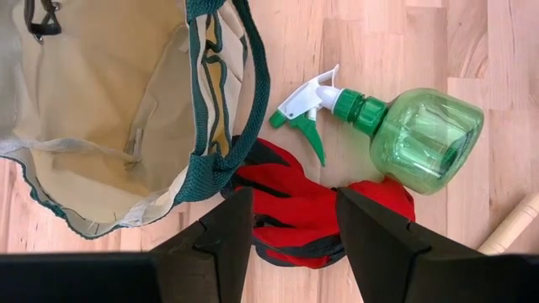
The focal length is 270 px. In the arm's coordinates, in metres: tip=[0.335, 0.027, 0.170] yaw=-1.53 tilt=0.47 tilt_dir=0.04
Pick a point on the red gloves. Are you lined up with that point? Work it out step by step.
Red gloves: pixel (295, 206)
Going straight down, the gripper lands at: (284, 195)
Offset right in the image ≈ 0.009 m
Offset up in the image ≈ -0.009 m
Image right, in the arm's axes = (cos(yaw), sin(yaw)) = (cos(-1.53), sin(-1.53)) = (0.041, -0.999)
Image up, in the arm's axes = (-sin(yaw), cos(yaw)) = (0.999, 0.041)
Move = offset right · image right + offset up · image up = 0.009 · (0.041, -0.999) + (-0.009) · (0.999, 0.041) = (-0.009, -0.009) m
New position = tip + move = (0.335, 0.027) + (-0.009, -0.009) = (0.326, 0.018) m
Length of the move = √((-0.009)² + (-0.009)²) = 0.013 m
Lined up (within 0.02 m)? 0.013 < 0.02, so yes
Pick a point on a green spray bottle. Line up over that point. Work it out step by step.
Green spray bottle: pixel (421, 139)
Going straight down, the gripper lands at: (284, 195)
Offset right in the image ≈ 0.114 m
Offset up in the image ≈ 0.045 m
Image right, in the arm's axes = (cos(yaw), sin(yaw)) = (cos(-1.53), sin(-1.53)) = (0.041, -0.999)
Image up, in the arm's axes = (-sin(yaw), cos(yaw)) = (0.999, 0.041)
Move = offset right · image right + offset up · image up = 0.114 · (0.041, -0.999) + 0.045 · (0.999, 0.041) = (0.050, -0.112) m
New position = tip + move = (0.335, 0.027) + (0.050, -0.112) = (0.385, -0.085) m
Length of the move = √(0.050² + (-0.112)²) = 0.123 m
Lined up to begin with (within 0.02 m)? 0.123 ≥ 0.02, so no
